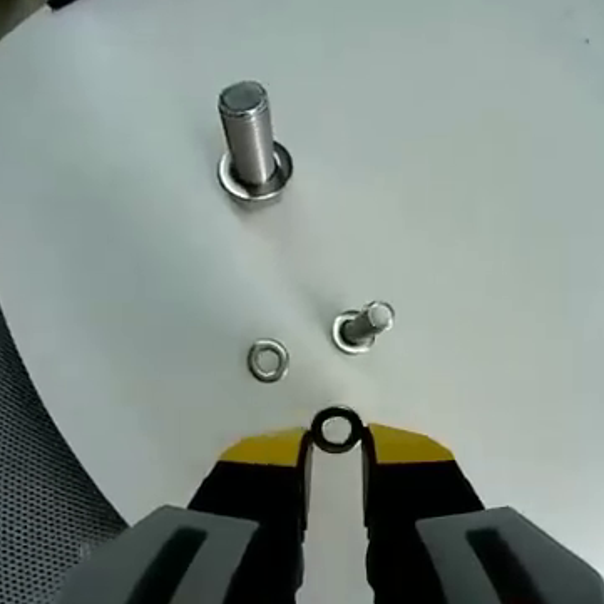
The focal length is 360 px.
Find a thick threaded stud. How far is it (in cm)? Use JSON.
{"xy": [246, 136], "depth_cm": 13.1}
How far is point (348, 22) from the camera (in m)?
0.228
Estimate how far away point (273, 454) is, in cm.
8.6
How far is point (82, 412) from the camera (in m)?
0.146
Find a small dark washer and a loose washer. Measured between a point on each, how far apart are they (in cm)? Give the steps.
Small dark washer: at (337, 429), depth ≈ 12.6 cm
Loose washer: at (268, 360), depth ≈ 16.2 cm
Gap in the image plane ≈ 3.6 cm
Depth gap = 16.2 − 12.6 = 3.6 cm
Distance = √(gap in the image plane² + depth gap²) = √(3.6² + 3.6²) = 5.1 cm
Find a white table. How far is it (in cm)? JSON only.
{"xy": [512, 156], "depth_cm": 20.3}
